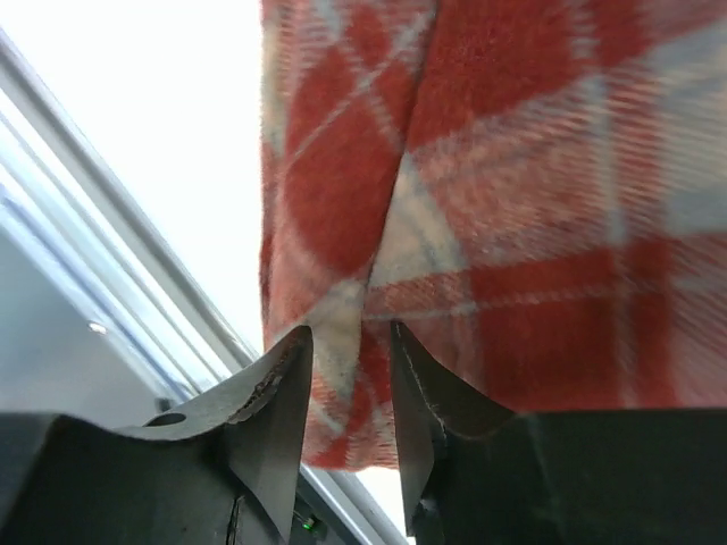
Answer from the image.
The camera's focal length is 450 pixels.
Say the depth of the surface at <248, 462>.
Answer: ~0.070 meters
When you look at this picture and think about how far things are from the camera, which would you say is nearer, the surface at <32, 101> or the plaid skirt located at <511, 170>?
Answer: the plaid skirt located at <511, 170>
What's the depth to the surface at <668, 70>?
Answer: ~0.089 meters
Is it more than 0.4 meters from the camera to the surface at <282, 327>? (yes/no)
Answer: no
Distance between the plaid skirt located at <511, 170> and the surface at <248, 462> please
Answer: ~0.088 meters
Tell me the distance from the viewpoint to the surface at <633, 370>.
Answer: ~0.115 meters
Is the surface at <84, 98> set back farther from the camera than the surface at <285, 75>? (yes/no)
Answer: yes
